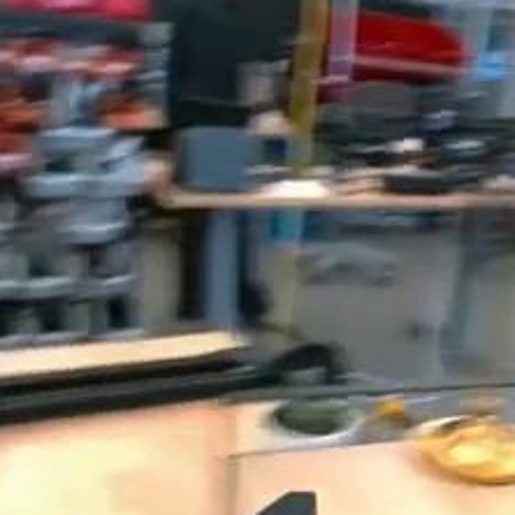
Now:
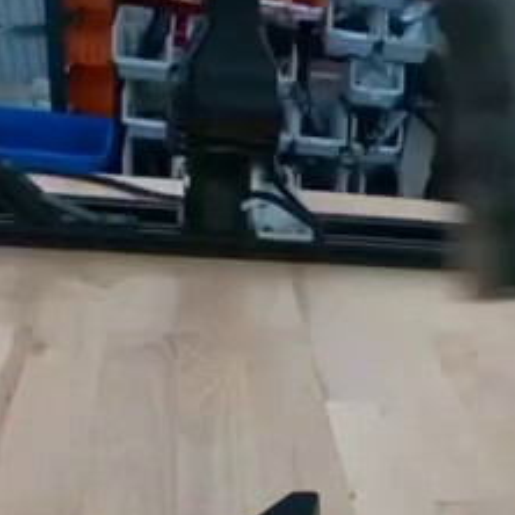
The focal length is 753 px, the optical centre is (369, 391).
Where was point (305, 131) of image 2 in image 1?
[33, 273]
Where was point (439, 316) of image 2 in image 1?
[121, 456]
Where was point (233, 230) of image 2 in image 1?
out of view
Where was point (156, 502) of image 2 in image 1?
out of view
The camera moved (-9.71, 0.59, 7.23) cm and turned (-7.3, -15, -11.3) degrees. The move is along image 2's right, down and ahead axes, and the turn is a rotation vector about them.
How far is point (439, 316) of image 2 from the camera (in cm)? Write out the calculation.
Same point in image 1: (121, 456)
Lens distortion: small
With the camera's turn undone = (121, 456) rotated by (7.3, 15, 11.3) degrees = (327, 331)
Parallax in x = 327 - 439 = -112 px
Pixels from centre = 327 - 369 = -42 px
Depth = (focal length * move right - pixels from centre * move ahead) / parallax = (753 * (-9.71) - (-42) * 7.23) / (-112) = (-7311.63 - (-303.66)) / (-112) = -7007.97 / (-112) = 62.6 cm
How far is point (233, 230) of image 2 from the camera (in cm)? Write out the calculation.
Same point in image 1: out of view, so can't triangulate
Depth by eye: about 64.4 cm
